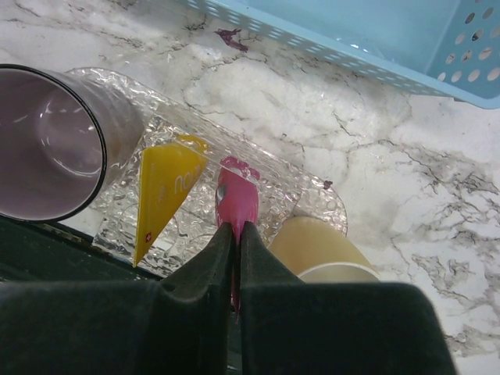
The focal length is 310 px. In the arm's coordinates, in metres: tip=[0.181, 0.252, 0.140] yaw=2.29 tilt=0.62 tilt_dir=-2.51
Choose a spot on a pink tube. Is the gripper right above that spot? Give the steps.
Pink tube: pixel (237, 195)
Spot straight below the gripper: (237, 176)
Error right in the image ≈ -0.001 m
Error up in the image ≈ 0.011 m (measured in the arm's xy plane; from this camera angle, the point appears below the landing spot)
Image right, in the arm's axes = (cos(yaw), sin(yaw)) = (cos(2.29), sin(2.29)) = (-0.659, 0.752)
Image up, in the arm's axes = (-sin(yaw), cos(yaw)) = (-0.752, -0.659)
Move = error right × image right + error up × image up = -0.001 × (-0.659, 0.752) + 0.011 × (-0.752, -0.659) = (-0.008, -0.008) m
Goal = tip + move = (0.181, 0.252) + (-0.008, -0.008) = (0.173, 0.244) m
Distance to move = √((-0.008)² + (-0.008)²) = 0.011 m
Lined up (within 0.02 m)? 0.011 < 0.02, so yes
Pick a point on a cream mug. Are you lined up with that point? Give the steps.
Cream mug: pixel (320, 250)
Spot straight below the gripper: (237, 176)
Error right in the image ≈ 0.051 m
Error up in the image ≈ -0.031 m
Image right, in the arm's axes = (cos(yaw), sin(yaw)) = (cos(2.29), sin(2.29)) = (-0.659, 0.752)
Image up, in the arm's axes = (-sin(yaw), cos(yaw)) = (-0.752, -0.659)
Move = error right × image right + error up × image up = 0.051 × (-0.659, 0.752) + (-0.031) × (-0.752, -0.659) = (-0.010, 0.059) m
Goal = tip + move = (0.181, 0.252) + (-0.010, 0.059) = (0.171, 0.311) m
Distance to move = √((-0.010)² + 0.059²) = 0.060 m
Lined up (within 0.02 m)? 0.060 ≥ 0.02, so no
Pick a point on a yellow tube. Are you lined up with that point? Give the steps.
Yellow tube: pixel (164, 187)
Spot straight below the gripper: (237, 176)
Error right in the image ≈ -0.035 m
Error up in the image ≈ 0.022 m (measured in the arm's xy plane; from this camera angle, the point appears below the landing spot)
Image right, in the arm's axes = (cos(yaw), sin(yaw)) = (cos(2.29), sin(2.29)) = (-0.659, 0.752)
Image up, in the arm's axes = (-sin(yaw), cos(yaw)) = (-0.752, -0.659)
Move = error right × image right + error up × image up = -0.035 × (-0.659, 0.752) + 0.022 × (-0.752, -0.659) = (0.007, -0.041) m
Goal = tip + move = (0.181, 0.252) + (0.007, -0.041) = (0.188, 0.211) m
Distance to move = √(0.007² + (-0.041)²) = 0.042 m
Lined up (within 0.02 m)? 0.042 ≥ 0.02, so no
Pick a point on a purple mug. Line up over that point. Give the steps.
Purple mug: pixel (55, 148)
Spot straight below the gripper: (237, 176)
Error right in the image ≈ -0.145 m
Error up in the image ≈ 0.031 m
Image right, in the arm's axes = (cos(yaw), sin(yaw)) = (cos(2.29), sin(2.29)) = (-0.659, 0.752)
Image up, in the arm's axes = (-sin(yaw), cos(yaw)) = (-0.752, -0.659)
Move = error right × image right + error up × image up = -0.145 × (-0.659, 0.752) + 0.031 × (-0.752, -0.659) = (0.072, -0.129) m
Goal = tip + move = (0.181, 0.252) + (0.072, -0.129) = (0.253, 0.123) m
Distance to move = √(0.072² + (-0.129)²) = 0.148 m
Lined up before the move (within 0.02 m)? 0.148 ≥ 0.02, so no
